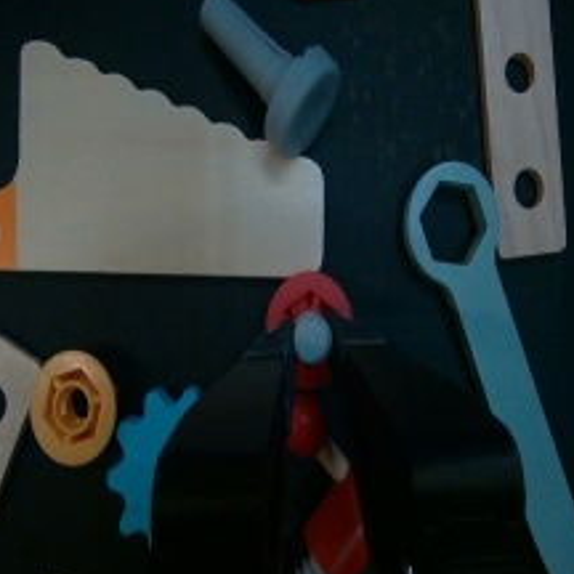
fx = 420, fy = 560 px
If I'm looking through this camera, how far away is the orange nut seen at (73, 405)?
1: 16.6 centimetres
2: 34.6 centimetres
1: 16.6 centimetres
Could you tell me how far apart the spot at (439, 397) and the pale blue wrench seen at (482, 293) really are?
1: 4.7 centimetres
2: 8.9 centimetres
2: 8.9 centimetres
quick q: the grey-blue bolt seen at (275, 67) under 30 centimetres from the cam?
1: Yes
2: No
1: Yes
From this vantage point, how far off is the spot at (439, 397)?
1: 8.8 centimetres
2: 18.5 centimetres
1: 8.8 centimetres
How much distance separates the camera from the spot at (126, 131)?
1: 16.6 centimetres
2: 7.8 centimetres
1: 16.6 centimetres
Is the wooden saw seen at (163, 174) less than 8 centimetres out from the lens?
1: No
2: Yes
1: No
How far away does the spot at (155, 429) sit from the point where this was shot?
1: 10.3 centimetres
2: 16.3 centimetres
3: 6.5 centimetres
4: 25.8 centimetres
2: 16.3 centimetres
